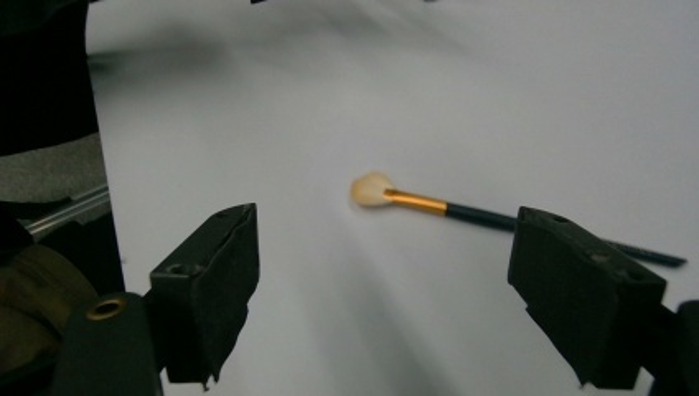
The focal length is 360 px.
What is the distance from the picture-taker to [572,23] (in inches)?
10.93

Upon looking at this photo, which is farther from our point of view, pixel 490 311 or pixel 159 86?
pixel 159 86

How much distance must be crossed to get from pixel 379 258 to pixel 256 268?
9.8 cm

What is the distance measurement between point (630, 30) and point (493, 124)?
5.69 inches

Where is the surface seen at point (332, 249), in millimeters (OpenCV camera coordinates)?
(-9, 27, 190)

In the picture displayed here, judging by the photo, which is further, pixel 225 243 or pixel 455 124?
pixel 455 124

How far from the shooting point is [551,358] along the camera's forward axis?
14.5cm

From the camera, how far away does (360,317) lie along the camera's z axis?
6.58 inches

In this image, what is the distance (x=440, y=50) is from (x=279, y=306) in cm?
22.7

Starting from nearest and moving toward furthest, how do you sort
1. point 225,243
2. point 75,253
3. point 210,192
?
point 225,243
point 210,192
point 75,253

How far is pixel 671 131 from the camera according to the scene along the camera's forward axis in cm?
20.3

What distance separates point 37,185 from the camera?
109.4 cm

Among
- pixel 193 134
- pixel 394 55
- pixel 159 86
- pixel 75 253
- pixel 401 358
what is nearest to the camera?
pixel 401 358

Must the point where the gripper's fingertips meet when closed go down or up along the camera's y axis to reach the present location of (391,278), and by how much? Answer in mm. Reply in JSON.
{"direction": "down", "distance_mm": 31}

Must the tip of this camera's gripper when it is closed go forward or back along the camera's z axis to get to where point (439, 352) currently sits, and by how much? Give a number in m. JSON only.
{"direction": "forward", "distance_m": 0.041}

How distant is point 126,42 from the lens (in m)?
0.376

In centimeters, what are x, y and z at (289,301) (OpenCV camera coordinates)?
(-2.9, 5.0, 17.7)

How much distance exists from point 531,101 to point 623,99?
5.4 cm

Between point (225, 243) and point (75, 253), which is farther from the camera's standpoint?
point (75, 253)

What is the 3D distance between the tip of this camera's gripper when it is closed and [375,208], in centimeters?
9.0

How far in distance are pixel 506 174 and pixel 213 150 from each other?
192mm

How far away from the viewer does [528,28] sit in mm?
282

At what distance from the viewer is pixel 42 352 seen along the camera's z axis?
0.244 metres

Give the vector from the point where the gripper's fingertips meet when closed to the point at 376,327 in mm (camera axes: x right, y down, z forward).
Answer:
(4, 50, 51)

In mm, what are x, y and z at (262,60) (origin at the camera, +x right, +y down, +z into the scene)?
(-74, -121, 312)

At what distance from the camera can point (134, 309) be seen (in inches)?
2.46
